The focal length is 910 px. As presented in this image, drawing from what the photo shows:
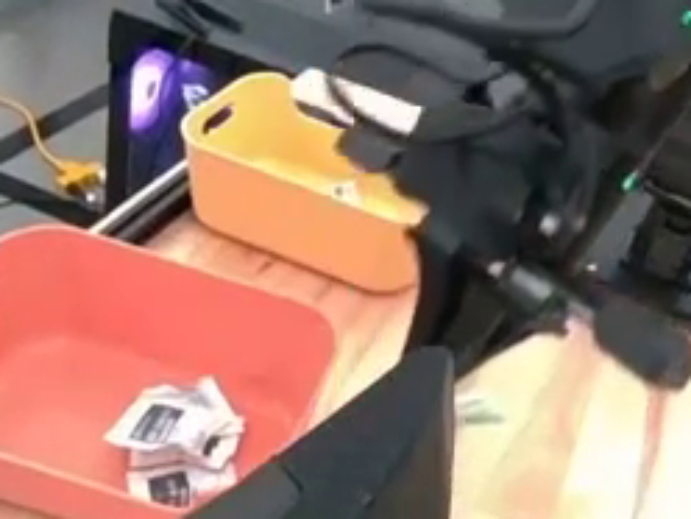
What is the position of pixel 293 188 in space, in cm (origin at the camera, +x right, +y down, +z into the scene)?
(-3.3, -5.0, 64.6)

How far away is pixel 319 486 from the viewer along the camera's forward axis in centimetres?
7.1

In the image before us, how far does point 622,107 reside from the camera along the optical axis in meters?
0.319

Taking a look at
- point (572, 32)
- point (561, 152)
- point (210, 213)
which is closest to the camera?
point (572, 32)

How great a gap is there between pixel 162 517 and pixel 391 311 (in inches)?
10.10

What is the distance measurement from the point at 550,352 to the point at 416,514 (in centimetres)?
59.4

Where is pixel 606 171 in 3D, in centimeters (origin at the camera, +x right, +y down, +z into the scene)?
(10.0, -3.4, 33.6)

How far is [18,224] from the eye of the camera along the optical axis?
6.633 feet

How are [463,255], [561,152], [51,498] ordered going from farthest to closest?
[51,498] → [463,255] → [561,152]

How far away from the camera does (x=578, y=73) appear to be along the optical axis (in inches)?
11.54

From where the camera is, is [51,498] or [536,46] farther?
[51,498]

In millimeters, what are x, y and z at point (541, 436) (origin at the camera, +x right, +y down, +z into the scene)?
(131, 118, 588)

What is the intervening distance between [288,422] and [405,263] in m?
0.156

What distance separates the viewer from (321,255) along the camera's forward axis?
2.212 feet

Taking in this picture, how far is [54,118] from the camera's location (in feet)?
7.772

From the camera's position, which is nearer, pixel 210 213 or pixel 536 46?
pixel 536 46

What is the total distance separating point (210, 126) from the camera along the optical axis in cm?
71.9

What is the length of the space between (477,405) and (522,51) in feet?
1.143

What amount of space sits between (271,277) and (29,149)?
173.1 cm

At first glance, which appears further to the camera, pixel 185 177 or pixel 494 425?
pixel 185 177

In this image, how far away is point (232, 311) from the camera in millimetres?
555

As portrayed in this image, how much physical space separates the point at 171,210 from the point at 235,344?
0.593 ft

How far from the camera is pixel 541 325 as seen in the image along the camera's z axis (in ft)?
1.190
